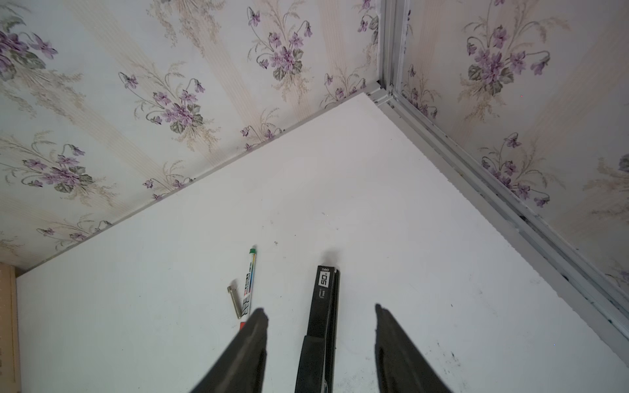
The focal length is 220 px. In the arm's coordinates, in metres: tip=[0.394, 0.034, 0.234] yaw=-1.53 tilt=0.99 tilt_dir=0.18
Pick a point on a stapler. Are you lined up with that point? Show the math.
Stapler: pixel (322, 306)
Where the gripper would land if it went straight down: (351, 326)
Gap right in the image ≈ -0.032 m
Gap up in the image ≈ 0.019 m
Image right, in the arm's axes = (cos(yaw), sin(yaw)) = (cos(-1.53), sin(-1.53)) = (0.041, -0.999)
Image up, in the arm's axes = (-sin(yaw), cos(yaw)) = (0.999, 0.041)
Move = gap right · image right + gap up · image up = -0.032 · (0.041, -0.999) + 0.019 · (0.999, 0.041) = (0.018, 0.033) m
Goal = tip + move = (0.394, 0.034) + (0.018, 0.033) = (0.412, 0.067) m
Length of the move = √(0.018² + 0.033²) = 0.038 m
Lined up (within 0.02 m)? 0.038 ≥ 0.02, so no
